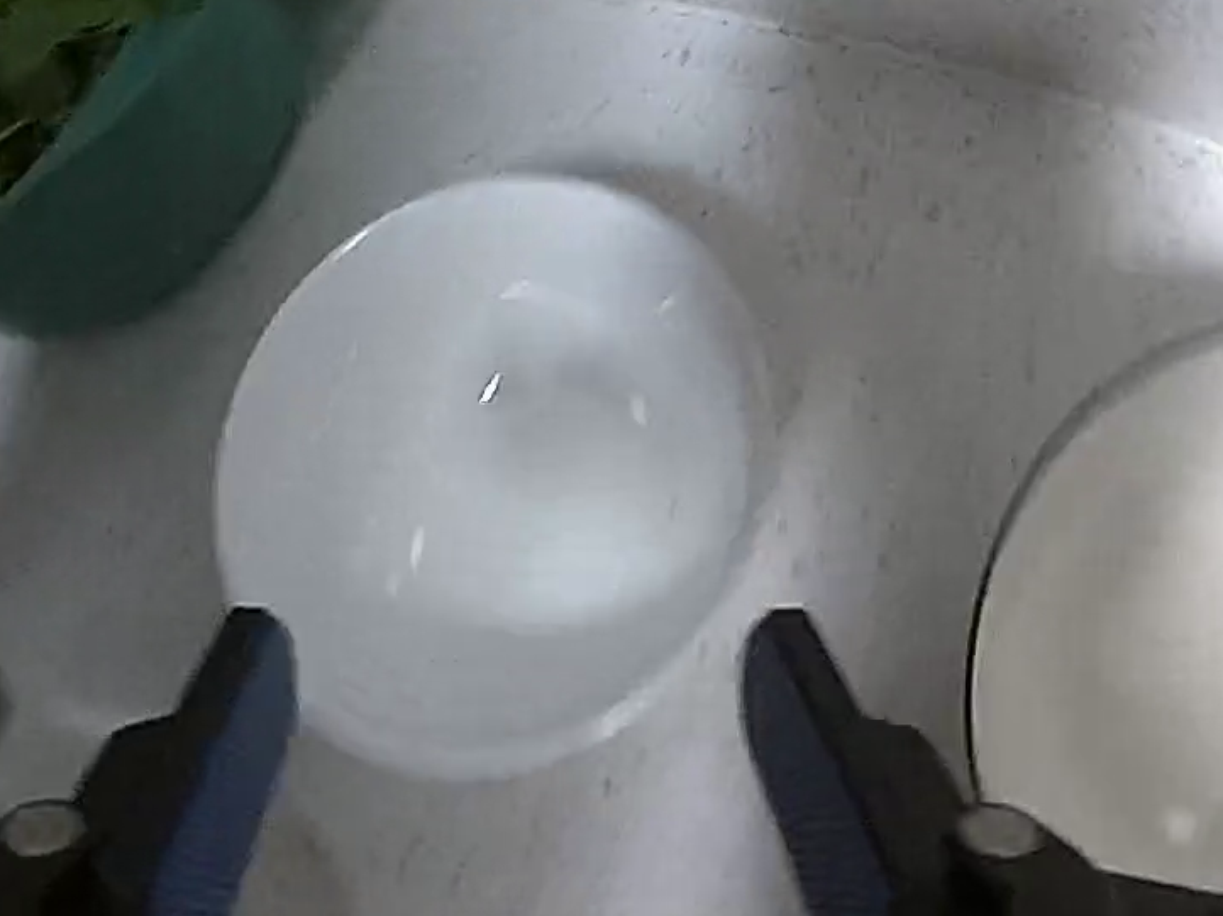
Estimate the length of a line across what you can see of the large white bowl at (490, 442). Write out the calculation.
Actual size ~ 12.3 cm
Edges: (365, 753), (607, 188)
Apparent size = sqrt((607 - 365)**2 + (753 - 188)**2) = 615 px
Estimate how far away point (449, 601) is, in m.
0.254
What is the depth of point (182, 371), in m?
0.318
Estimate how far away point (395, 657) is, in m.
0.227
